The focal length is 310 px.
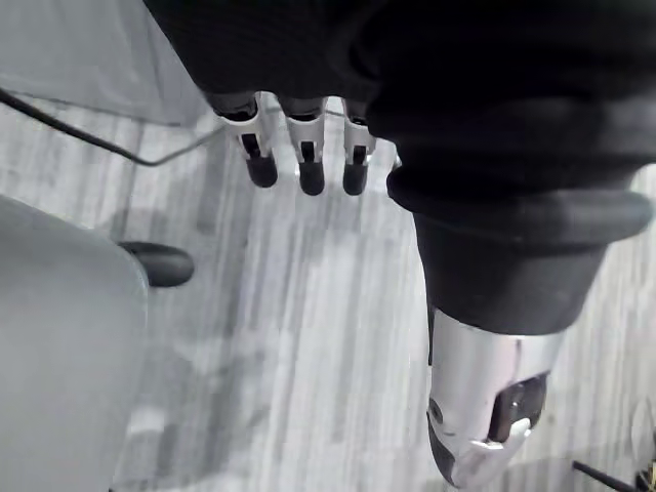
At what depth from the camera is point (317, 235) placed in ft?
2.189

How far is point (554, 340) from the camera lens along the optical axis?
7.0cm

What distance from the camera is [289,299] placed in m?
0.647

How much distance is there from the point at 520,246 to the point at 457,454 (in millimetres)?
69

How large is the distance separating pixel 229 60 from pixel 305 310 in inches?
23.93

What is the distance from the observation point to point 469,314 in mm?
72

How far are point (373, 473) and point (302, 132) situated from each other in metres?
0.813

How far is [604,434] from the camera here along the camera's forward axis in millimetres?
1042

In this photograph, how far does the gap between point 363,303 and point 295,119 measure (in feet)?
1.961

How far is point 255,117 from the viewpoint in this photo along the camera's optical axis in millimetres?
127

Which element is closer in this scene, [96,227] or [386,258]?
[96,227]

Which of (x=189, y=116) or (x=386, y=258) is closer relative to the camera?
(x=189, y=116)

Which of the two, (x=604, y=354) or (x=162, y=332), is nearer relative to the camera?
(x=162, y=332)

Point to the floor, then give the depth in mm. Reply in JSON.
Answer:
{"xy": [308, 350], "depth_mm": 669}

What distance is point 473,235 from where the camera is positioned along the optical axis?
6.2cm

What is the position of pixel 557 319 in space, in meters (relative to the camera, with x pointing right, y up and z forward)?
(0.046, -0.014, 0.066)

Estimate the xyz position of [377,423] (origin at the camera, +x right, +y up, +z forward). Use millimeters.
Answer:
(92, -402, 728)

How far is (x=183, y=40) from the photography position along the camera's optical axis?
7.1cm
